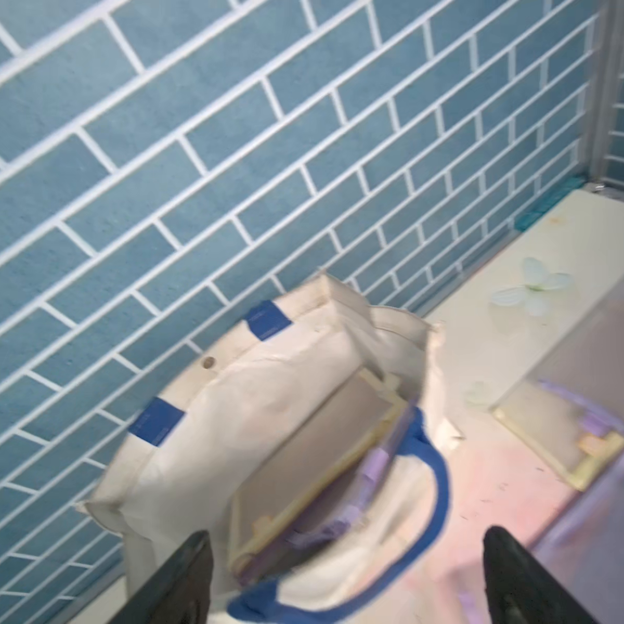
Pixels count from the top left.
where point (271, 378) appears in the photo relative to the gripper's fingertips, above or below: above
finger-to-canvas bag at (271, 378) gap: 13 inches
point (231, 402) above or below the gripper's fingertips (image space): above
